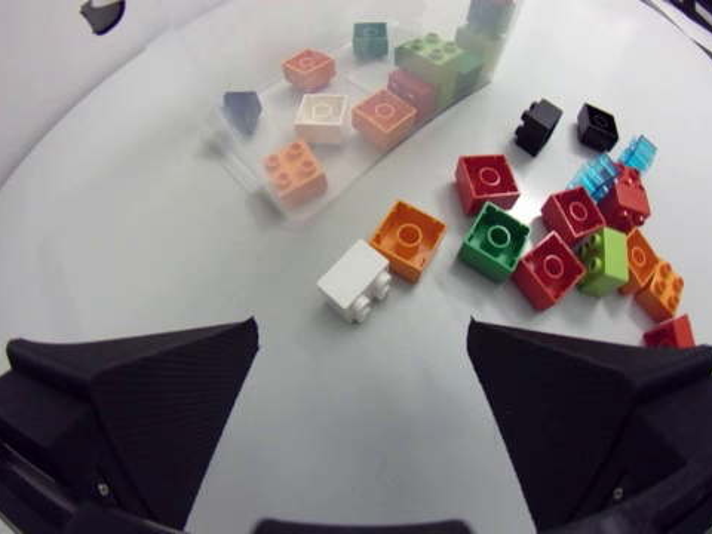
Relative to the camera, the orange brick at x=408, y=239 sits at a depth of 18.6 cm.
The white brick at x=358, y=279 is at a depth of 15.8 cm.
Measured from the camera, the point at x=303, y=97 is 12.1 cm away.
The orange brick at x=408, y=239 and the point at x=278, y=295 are 8.1 cm apart.
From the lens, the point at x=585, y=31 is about 30.1 cm away.
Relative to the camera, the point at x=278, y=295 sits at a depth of 18.9 cm.
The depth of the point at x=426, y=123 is 22.8 cm.
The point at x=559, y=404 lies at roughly 5.7 cm from the camera.
